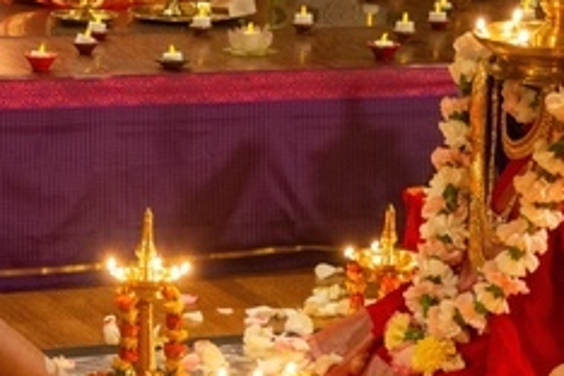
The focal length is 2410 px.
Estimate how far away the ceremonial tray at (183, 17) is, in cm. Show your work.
Edges: (134, 19), (243, 13)
Physical span ~ 24.6 cm
Span in pixels = sqrt((243 - 134)**2 + (19 - 13)**2) = 109 px
Distance from the camera = focal length * physical span / span in pixels = 2410 * 24.6 / 109 = 543.9 cm
